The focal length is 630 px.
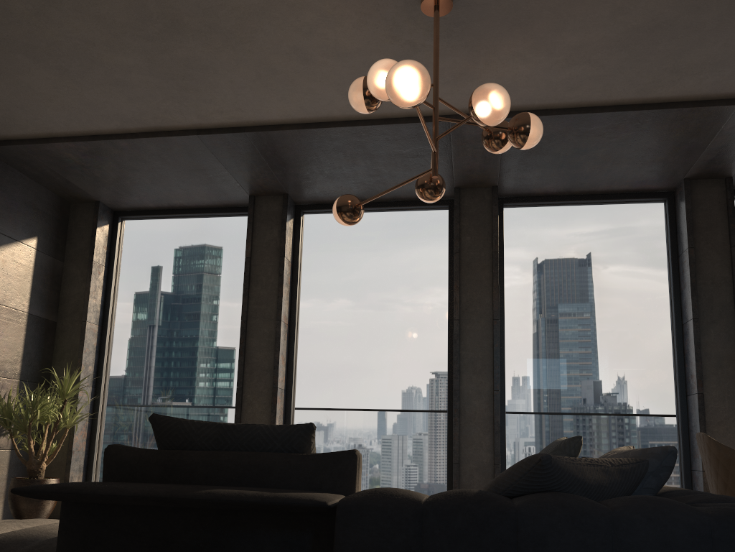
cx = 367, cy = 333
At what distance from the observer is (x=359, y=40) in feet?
12.2

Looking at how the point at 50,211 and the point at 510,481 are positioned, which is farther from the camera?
the point at 50,211

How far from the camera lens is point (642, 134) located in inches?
182

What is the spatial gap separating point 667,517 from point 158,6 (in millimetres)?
3537

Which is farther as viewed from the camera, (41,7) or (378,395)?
(378,395)

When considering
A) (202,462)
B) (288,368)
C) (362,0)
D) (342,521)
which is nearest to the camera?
(342,521)

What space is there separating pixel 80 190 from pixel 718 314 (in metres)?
5.73

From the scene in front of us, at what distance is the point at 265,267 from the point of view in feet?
19.1

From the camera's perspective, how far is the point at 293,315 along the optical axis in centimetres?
594

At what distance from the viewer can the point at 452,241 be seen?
19.1 ft

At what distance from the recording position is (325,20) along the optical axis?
3.56 metres

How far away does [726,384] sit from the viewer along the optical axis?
5.01m

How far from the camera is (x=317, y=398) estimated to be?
580cm

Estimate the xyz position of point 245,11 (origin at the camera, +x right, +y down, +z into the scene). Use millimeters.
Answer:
(-678, -1784, 3513)

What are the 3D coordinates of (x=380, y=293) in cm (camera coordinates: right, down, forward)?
(12, -38, 588)

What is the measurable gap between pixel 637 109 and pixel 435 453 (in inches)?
122

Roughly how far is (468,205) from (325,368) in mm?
1948

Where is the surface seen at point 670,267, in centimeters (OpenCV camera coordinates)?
(263, -58, 550)

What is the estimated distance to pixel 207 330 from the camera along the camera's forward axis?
610cm

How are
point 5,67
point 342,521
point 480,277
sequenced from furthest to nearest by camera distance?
point 480,277, point 5,67, point 342,521

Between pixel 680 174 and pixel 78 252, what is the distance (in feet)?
18.1

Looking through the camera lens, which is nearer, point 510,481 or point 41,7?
point 510,481

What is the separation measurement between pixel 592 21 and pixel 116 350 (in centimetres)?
496
